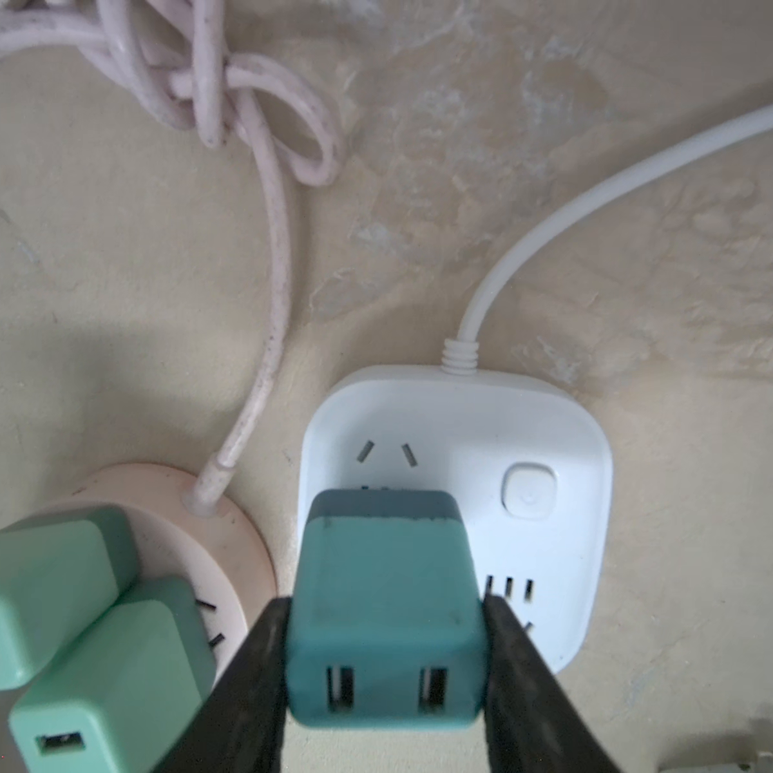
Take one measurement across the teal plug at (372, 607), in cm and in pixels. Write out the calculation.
Physical size ≈ 3.7 cm
Endpoints: (291, 607), (480, 609)
Size in pixels = √((480 − 291)² + (609 − 607)²) = 189 px
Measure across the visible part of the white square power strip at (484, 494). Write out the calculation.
Physical size ≈ 9.8 cm
Endpoints: (318, 410), (601, 553)
Size in pixels = √((601 − 318)² + (553 − 410)²) = 317 px
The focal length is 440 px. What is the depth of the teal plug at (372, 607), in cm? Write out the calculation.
Distance = focal length × physical size / size in pixels = 440 × 3.7 / 189 = 8.6 cm
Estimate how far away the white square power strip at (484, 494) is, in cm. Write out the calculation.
Distance = focal length × physical size / size in pixels = 440 × 9.8 / 317 = 13.6 cm
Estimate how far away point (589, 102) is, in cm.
13.9
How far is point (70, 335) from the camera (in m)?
0.164
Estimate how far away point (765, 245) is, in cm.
14.4
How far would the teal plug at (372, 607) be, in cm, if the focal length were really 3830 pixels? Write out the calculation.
Distance = focal length × physical size / size in pixels = 3830 × 3.7 / 189 = 75.0 cm
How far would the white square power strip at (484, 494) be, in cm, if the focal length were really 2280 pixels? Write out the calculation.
Distance = focal length × physical size / size in pixels = 2280 × 9.8 / 317 = 70.5 cm
